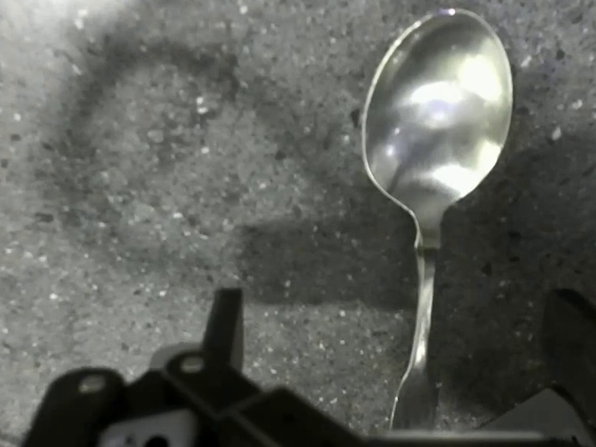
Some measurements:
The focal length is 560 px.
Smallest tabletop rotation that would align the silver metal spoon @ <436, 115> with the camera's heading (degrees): 3
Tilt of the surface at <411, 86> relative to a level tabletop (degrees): 30
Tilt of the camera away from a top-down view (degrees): 26
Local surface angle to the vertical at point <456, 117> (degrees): 84
